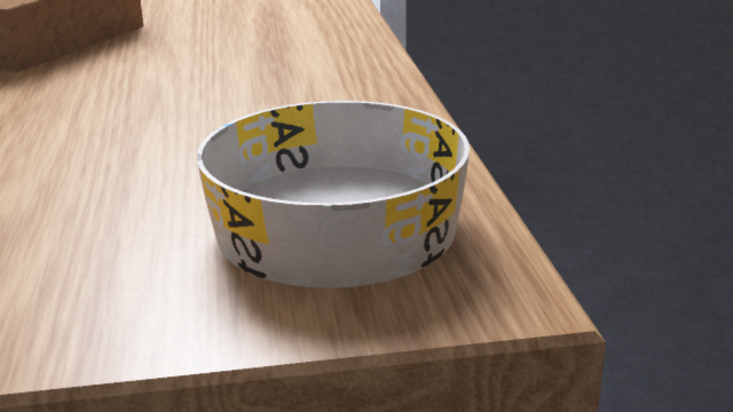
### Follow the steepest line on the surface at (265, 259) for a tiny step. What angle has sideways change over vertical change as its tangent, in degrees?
Roughly 9 degrees.

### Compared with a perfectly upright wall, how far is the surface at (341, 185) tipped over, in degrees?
Roughly 90 degrees.

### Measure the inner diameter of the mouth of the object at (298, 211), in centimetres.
Roughly 7.0 cm.

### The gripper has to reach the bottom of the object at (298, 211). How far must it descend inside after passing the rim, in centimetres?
Roughly 2.0 cm.

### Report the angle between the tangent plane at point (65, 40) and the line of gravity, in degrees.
Roughly 0 degrees.

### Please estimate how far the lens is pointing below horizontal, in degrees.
Roughly 26 degrees.

